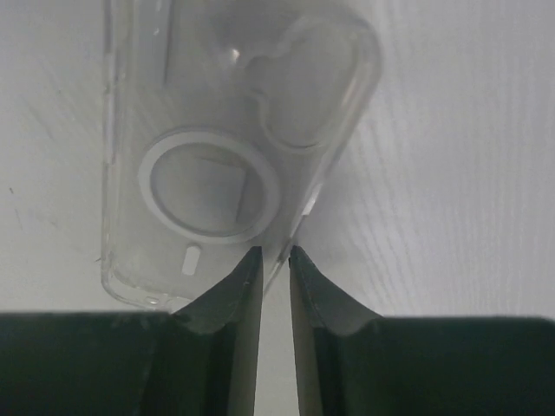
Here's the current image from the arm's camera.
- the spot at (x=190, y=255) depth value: 162 mm
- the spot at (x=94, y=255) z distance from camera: 166 mm
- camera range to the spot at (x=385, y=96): 111 mm
